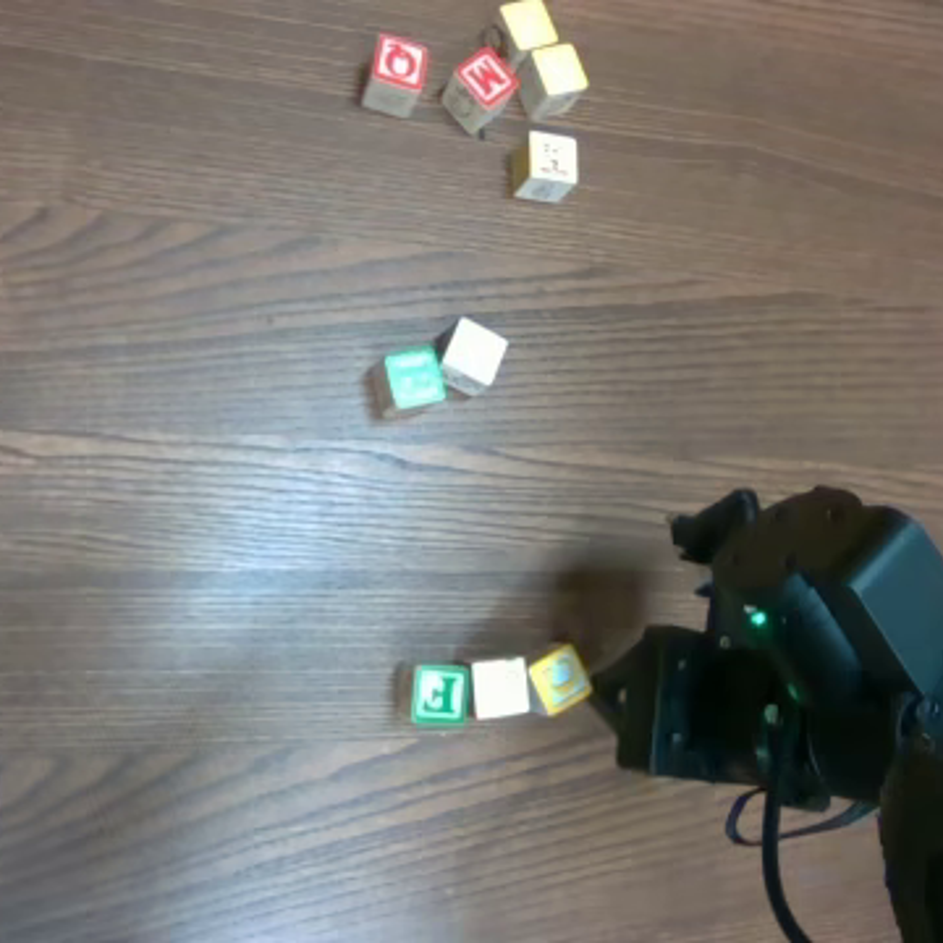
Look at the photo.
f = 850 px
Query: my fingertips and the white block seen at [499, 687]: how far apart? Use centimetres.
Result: 36.9
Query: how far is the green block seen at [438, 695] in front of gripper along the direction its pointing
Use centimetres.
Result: 27.8
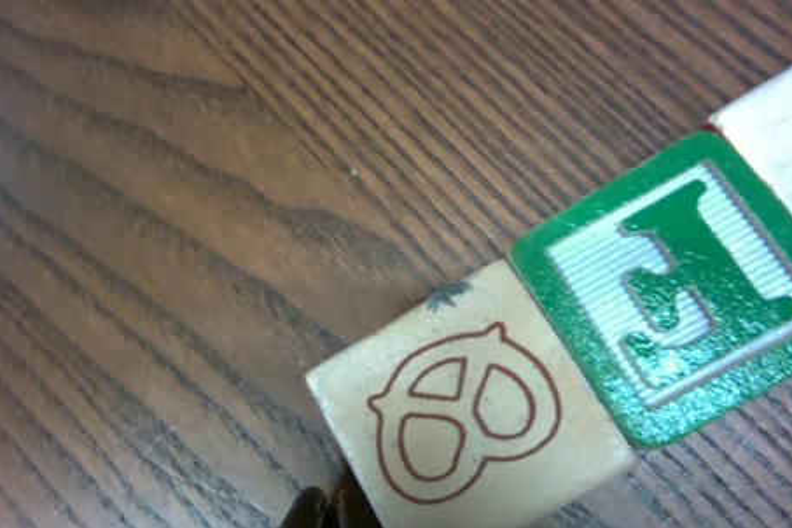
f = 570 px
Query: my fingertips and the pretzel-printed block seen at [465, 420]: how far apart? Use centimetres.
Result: 3.7
